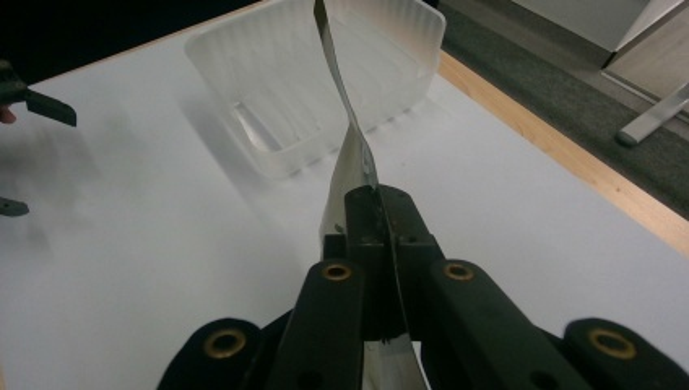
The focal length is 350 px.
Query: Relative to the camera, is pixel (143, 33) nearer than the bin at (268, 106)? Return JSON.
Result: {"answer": false}
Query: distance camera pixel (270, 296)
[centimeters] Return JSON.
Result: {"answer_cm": 29.1}
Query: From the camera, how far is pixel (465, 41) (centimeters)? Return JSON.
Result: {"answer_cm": 155.3}
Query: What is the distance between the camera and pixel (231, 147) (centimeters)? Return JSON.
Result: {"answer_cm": 37.8}
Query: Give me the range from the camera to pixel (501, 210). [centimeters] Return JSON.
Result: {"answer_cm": 33.5}
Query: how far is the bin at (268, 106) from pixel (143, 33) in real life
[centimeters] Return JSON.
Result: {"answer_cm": 95.8}
